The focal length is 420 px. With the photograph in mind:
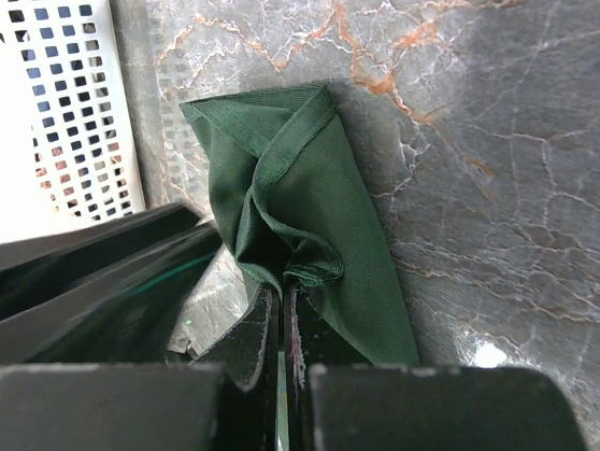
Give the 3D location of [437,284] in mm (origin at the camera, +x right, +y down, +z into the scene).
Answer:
(39, 17, 121)

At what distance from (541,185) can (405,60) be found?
44 millimetres

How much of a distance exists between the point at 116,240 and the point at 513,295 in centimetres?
12.0

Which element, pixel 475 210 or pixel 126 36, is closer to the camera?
pixel 475 210

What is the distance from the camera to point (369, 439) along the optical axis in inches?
1.20

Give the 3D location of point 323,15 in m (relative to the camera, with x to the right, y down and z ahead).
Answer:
(0.007, -0.062, 0.125)

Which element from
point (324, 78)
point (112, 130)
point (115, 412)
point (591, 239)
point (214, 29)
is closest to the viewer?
point (115, 412)

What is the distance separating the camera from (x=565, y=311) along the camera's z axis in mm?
92

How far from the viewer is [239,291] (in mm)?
254

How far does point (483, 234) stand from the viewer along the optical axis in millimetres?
103

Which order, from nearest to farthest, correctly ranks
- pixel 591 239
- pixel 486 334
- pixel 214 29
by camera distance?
pixel 591 239, pixel 486 334, pixel 214 29

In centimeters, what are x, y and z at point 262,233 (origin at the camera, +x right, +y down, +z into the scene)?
(-1.2, 0.2, 13.4)

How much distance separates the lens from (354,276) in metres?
0.127

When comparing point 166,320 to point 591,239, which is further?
point 166,320

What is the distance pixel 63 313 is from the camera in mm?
112

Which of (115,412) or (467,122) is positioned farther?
(467,122)

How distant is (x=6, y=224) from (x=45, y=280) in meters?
0.198

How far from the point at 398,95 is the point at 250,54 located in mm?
76

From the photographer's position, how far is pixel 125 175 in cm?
33.6

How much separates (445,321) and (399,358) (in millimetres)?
19

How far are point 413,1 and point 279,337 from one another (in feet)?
0.279

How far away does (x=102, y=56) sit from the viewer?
284 millimetres

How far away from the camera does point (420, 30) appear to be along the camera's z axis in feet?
0.328
